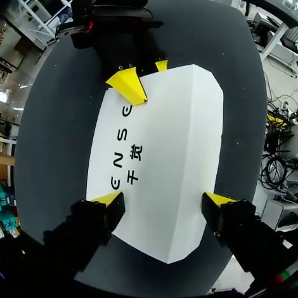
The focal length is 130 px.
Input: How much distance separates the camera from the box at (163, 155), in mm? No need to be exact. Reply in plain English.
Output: It's 106 millimeters away.
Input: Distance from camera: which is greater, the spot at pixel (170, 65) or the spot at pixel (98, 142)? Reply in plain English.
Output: The spot at pixel (170, 65), by depth.
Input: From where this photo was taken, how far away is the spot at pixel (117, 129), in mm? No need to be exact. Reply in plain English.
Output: Roughly 144 millimeters.
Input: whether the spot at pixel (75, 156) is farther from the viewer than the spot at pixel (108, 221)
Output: Yes.
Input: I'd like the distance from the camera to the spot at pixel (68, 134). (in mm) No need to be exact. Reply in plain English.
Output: Somewhere near 236 millimeters.
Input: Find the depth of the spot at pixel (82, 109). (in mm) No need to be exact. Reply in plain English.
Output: 233 millimeters from the camera.
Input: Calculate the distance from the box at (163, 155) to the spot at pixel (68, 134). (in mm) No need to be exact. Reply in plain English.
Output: I'd say 222 millimeters.
